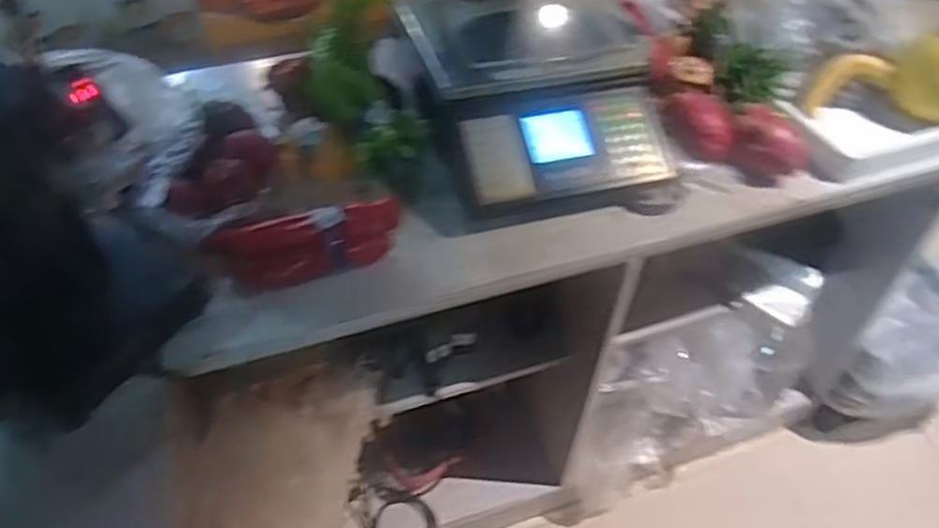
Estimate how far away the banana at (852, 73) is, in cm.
121.0
